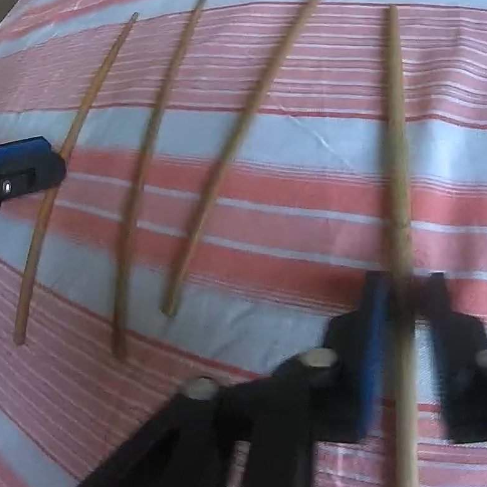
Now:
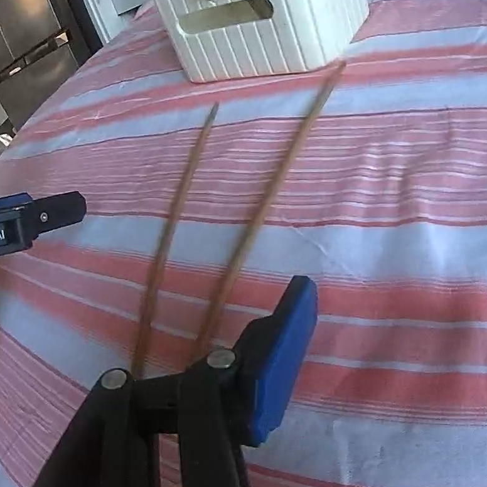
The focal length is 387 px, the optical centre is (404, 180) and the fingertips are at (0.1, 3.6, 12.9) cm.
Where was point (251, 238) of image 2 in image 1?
[245, 128]
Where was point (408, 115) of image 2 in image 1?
[415, 9]
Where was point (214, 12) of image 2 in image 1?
out of view
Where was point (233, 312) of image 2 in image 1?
[226, 206]
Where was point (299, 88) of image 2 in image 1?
out of view
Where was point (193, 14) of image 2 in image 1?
out of view
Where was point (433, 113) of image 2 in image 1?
[441, 9]
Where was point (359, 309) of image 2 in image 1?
[360, 206]
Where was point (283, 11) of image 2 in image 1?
out of view
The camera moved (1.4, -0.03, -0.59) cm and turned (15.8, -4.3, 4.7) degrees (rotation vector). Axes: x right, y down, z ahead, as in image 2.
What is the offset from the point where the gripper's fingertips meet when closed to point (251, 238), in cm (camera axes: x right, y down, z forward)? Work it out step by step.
In image 1: (245, 128)
Lens distortion: significant, but it mostly cancels in the depth
Without the rotation = (245, 128) rotated by (-15.8, 4.3, -4.7) degrees = (278, 247)
Disparity in x = 278 - 251 = 27 px
Pixels from centre = 278 - 404 = -126 px
Depth = (focal length * move right - pixels from centre * move ahead) / disparity = (387 * 1.4 - (-126) * (-0.59)) / 27 = (541.8 - 74.34) / 27 = 467.46 / 27 = 17.3 cm
Right of the camera ≈ -7.3 cm
Down from the camera ≈ 2.8 cm
Offset = (right, down, depth) - fingertips = (-7.3, 2.8, 17.3) - (0.1, 3.6, 12.9) = (-7.4, -0.8, 4.4) cm
Between the fingers? no
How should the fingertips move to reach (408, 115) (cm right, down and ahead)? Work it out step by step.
In image 1: (415, 9)
Lens distortion: significant, but it mostly cancels in the depth
Without the rotation = (415, 9) rotated by (-15.8, 4.3, -4.7) degrees = (433, 123)
Disparity in x = 433 - 408 = 25 px
Pixels from centre = 433 - 404 = 29 px
Depth = (focal length * move right - pixels from centre * move ahead) / disparity = (387 * 1.4 - 29 * (-0.59)) / 25 = (541.8 - (-17.11)) / 25 = 558.91 / 25 = 22.4 cm
Right of the camera = (x - centre x) * depth / focal length = (408 - 404) * 22.4 / 387 = 0.2 cm
Down from the camera = (y - centre y) * depth / focal length = (115 - 180) * 22.4 / 387 = -3.8 cm
Offset = (right, down, depth) - fingertips = (0.2, -3.8, 22.4) - (0.1, 3.6, 12.9) = (0.1, -7.4, 9.5) cm
Between the fingers? no
